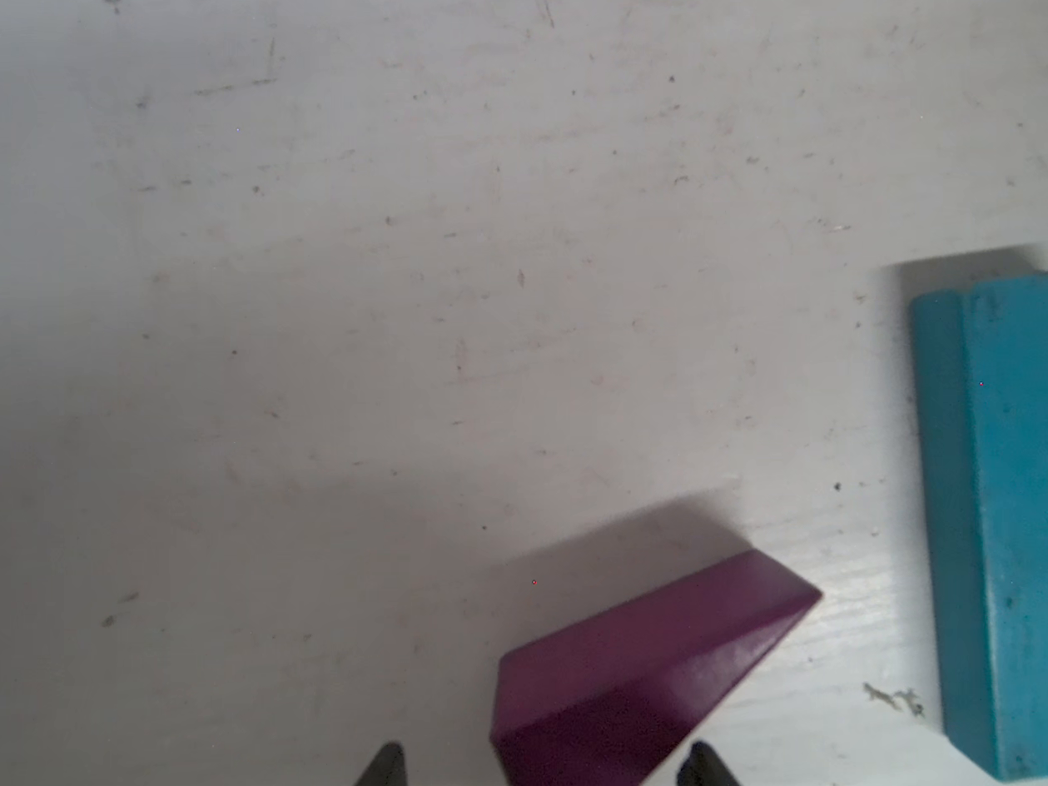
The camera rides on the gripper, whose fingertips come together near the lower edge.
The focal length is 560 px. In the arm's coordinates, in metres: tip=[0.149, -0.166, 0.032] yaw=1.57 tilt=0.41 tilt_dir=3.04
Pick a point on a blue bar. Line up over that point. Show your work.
Blue bar: at (1033, 525)
Spot straight below the gripper: (540, 768)
Offset right in the picture: about 0.091 m
Offset up in the picture: about 0.036 m
Picture right, in the arm's axes = (cos(yaw), sin(yaw)) = (cos(1.57), sin(1.57)) = (0.001, 1.000)
Picture up, in the arm's axes = (-sin(yaw), cos(yaw)) = (-1.000, 0.001)
Move = offset right * picture right + offset up * picture up = 0.091 * (0.001, 1.000) + 0.036 * (-1.000, 0.001) = (-0.036, 0.091) m
Goal = tip + move = (0.149, -0.166) + (-0.036, 0.091) = (0.113, -0.075) m
Distance to move = sqrt((-0.036)^2 + 0.091^2) = 0.098 m
Lined up before moving (within 0.02 m)? 0.098 >= 0.02, so no
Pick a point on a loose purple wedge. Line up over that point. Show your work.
Loose purple wedge: at (628, 698)
Spot straight below the gripper: (540, 768)
Offset right in the picture: about 0.014 m
Offset up in the picture: about 0.013 m
Picture right, in the arm's axes = (cos(yaw), sin(yaw)) = (cos(1.57), sin(1.57)) = (0.001, 1.000)
Picture up, in the arm's axes = (-sin(yaw), cos(yaw)) = (-1.000, 0.001)
Move = offset right * picture right + offset up * picture up = 0.014 * (0.001, 1.000) + 0.013 * (-1.000, 0.001) = (-0.013, 0.014) m
Goal = tip + move = (0.149, -0.166) + (-0.013, 0.014) = (0.136, -0.152) m
Distance to move = sqrt((-0.013)^2 + 0.014^2) = 0.019 m
Lined up before moving (within 0.02 m)? 0.019 < 0.02, so yes
